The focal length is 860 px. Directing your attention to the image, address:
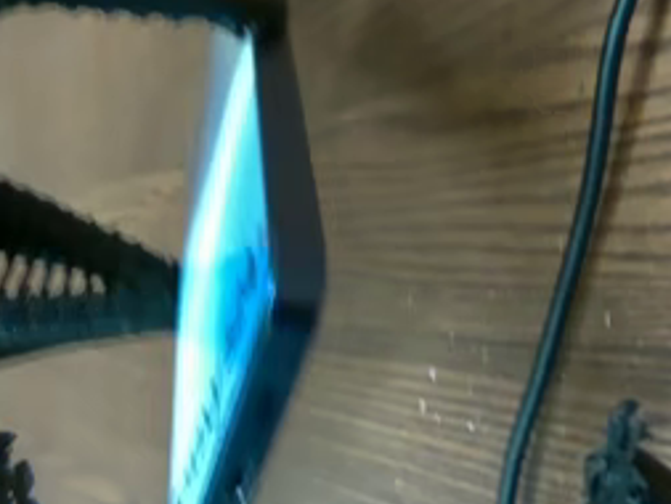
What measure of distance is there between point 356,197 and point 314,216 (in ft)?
0.547

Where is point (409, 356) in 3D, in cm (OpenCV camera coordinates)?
(2.2, 3.1, 26.2)

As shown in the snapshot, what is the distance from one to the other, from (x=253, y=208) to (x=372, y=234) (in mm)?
152

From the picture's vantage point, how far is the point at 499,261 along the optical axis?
9.05 inches

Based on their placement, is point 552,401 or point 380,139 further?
point 380,139

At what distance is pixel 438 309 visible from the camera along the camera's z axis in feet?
0.821

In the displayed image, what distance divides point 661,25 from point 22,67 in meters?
0.566

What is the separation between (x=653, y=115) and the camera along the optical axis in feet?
0.625

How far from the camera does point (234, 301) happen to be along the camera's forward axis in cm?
12.9

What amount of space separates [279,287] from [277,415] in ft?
0.069

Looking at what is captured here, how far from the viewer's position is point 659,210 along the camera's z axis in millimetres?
191

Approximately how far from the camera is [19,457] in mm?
636

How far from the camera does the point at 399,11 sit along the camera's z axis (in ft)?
0.866

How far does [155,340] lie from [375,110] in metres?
0.200

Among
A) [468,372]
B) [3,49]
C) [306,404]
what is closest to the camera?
[468,372]

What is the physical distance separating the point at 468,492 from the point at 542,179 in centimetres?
8.8

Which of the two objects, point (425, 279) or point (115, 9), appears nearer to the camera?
point (115, 9)

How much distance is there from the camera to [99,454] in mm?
491

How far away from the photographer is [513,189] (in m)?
0.226

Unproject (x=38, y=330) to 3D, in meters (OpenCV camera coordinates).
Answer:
(-0.065, 0.017, 0.187)

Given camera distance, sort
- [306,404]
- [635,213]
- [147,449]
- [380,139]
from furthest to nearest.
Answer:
[147,449]
[306,404]
[380,139]
[635,213]

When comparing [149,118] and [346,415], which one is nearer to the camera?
[346,415]

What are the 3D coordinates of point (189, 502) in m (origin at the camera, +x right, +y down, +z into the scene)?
(-0.023, 0.039, 0.139)
